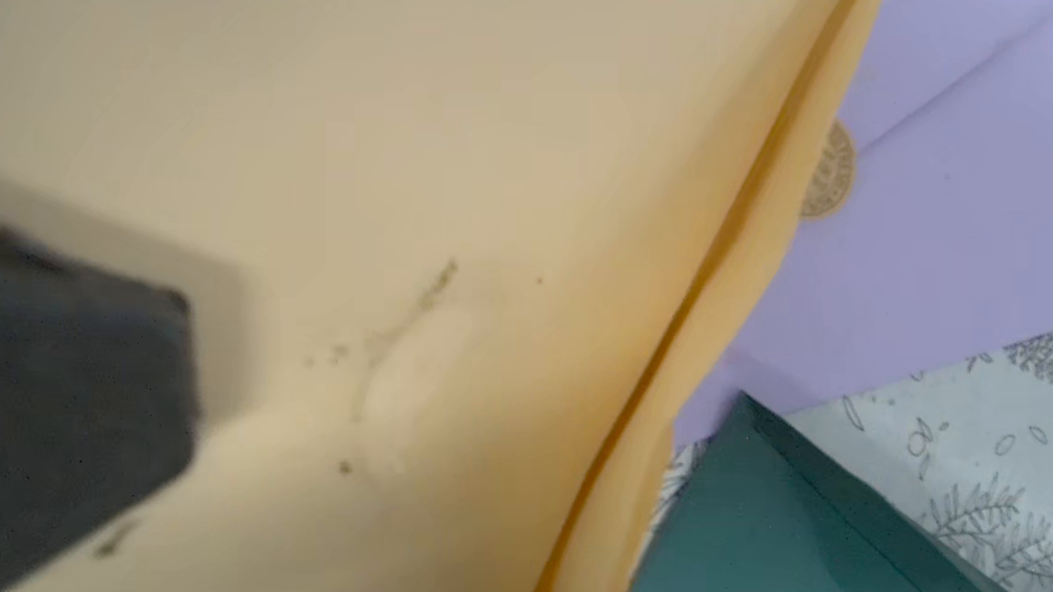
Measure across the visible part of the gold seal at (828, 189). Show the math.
True size ~ 2.2 cm
Edge pixels: (817, 219), (849, 134)
Size in pixels = sqrt((849 - 817)**2 + (219 - 134)**2) = 91 px
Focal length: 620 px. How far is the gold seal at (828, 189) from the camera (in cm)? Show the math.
Depth = focal length * true size / size in pixels = 620 * 2.2 / 91 = 15.0 cm
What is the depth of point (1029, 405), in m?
0.176
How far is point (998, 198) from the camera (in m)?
0.170
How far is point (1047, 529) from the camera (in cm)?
17.9
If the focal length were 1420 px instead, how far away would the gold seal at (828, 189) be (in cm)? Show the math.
Depth = focal length * true size / size in pixels = 1420 * 2.2 / 91 = 34.3 cm
